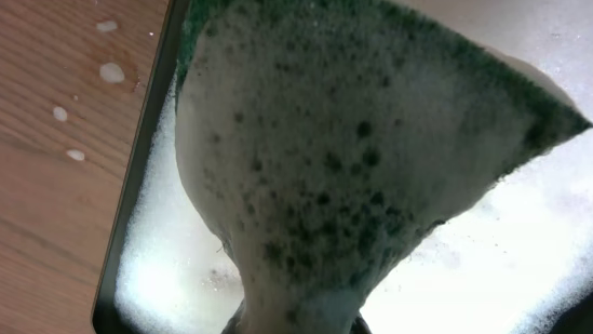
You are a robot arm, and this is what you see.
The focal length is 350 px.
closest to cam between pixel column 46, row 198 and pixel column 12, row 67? pixel column 12, row 67
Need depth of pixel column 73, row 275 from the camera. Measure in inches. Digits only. 8.7
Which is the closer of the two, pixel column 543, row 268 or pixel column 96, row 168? pixel column 543, row 268
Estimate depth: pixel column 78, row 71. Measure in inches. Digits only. 6.2
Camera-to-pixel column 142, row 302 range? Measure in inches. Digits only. 7.1
